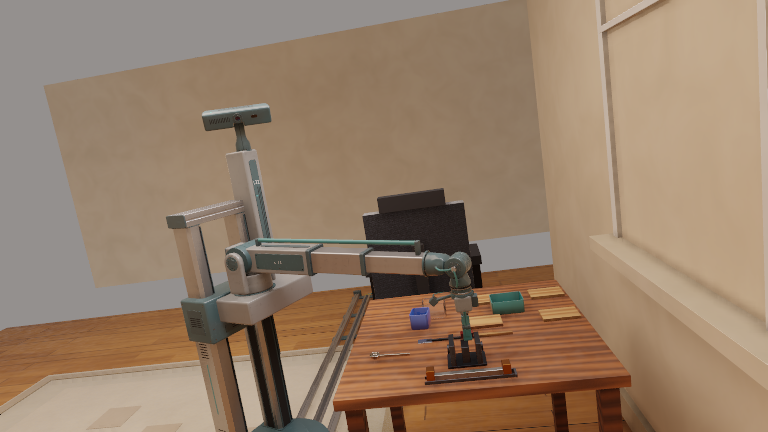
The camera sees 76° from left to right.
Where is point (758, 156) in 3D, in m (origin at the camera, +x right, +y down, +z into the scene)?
(0.848, -0.135, 1.124)

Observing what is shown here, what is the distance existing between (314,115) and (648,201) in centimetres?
475.4

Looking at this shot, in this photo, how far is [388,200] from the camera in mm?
2508

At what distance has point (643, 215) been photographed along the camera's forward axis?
182.8 cm

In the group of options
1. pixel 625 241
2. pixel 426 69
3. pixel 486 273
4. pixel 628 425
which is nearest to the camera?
pixel 625 241

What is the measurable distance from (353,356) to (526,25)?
498.9cm

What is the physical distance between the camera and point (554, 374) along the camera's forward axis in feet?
4.60

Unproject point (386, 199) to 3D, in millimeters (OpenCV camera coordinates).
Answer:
(13, -83, 2508)

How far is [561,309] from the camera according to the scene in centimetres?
181.0

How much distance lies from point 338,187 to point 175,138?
215.3 cm

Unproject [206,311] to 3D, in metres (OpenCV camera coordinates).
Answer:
(-0.655, 0.353, 1.833)

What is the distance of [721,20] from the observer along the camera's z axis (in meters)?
1.19

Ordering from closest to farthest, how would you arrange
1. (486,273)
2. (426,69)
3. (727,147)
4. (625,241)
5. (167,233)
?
(727,147)
(625,241)
(486,273)
(426,69)
(167,233)

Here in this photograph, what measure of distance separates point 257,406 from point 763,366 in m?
2.52

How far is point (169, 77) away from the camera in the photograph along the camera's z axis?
6.11 metres

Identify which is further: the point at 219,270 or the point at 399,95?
the point at 219,270

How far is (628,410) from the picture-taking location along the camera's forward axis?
7.264 feet

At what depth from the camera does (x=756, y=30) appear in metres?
1.07

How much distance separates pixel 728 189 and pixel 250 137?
5573 mm

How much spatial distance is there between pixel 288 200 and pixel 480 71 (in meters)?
2.79

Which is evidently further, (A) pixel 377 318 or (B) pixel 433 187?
(B) pixel 433 187

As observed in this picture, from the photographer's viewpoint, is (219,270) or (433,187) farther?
(219,270)

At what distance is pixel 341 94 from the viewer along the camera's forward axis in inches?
233.80
